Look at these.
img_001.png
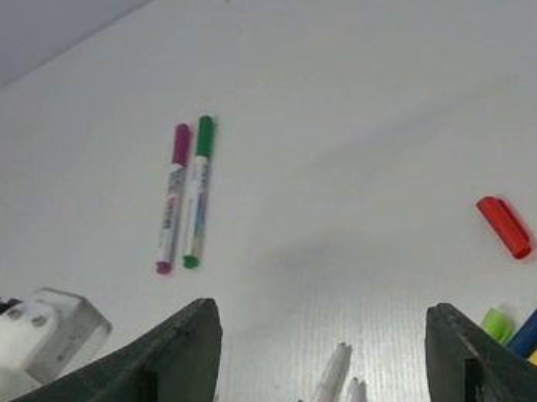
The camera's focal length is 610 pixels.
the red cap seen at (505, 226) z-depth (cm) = 32
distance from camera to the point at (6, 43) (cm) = 80
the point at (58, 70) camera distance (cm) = 79
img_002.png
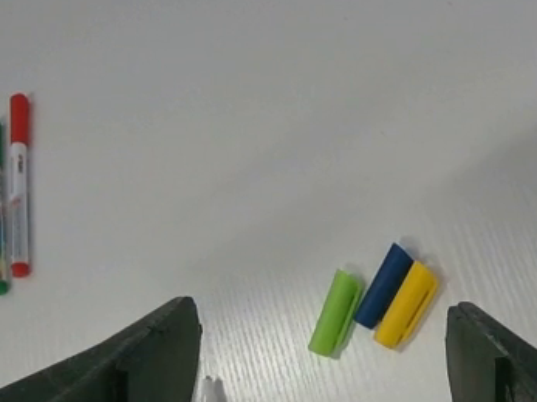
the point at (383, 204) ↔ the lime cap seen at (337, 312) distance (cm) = 6
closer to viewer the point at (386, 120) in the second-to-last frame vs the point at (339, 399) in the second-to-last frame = point at (339, 399) in the second-to-last frame
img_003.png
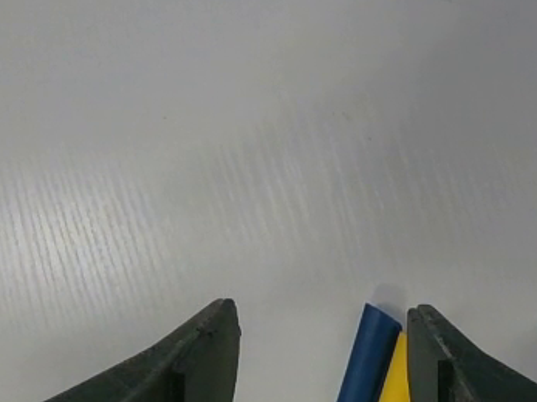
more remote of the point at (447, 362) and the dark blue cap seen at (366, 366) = dark blue cap seen at (366, 366)
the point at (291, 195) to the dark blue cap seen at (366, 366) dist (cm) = 7
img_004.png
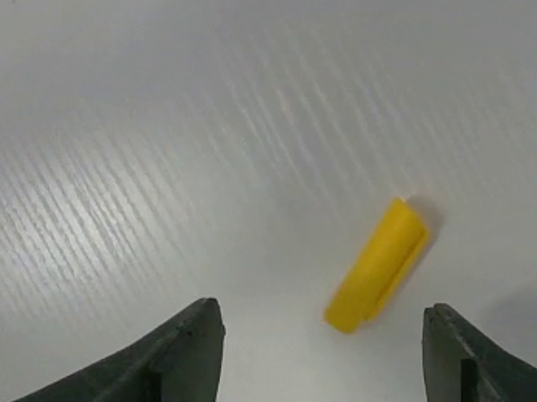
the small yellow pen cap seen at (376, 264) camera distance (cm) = 17
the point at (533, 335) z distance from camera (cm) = 17
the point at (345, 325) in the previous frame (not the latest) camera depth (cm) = 21
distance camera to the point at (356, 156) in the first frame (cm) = 43
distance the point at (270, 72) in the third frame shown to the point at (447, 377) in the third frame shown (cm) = 16
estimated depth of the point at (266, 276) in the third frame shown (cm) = 22
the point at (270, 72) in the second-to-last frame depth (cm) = 23
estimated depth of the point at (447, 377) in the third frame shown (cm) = 9
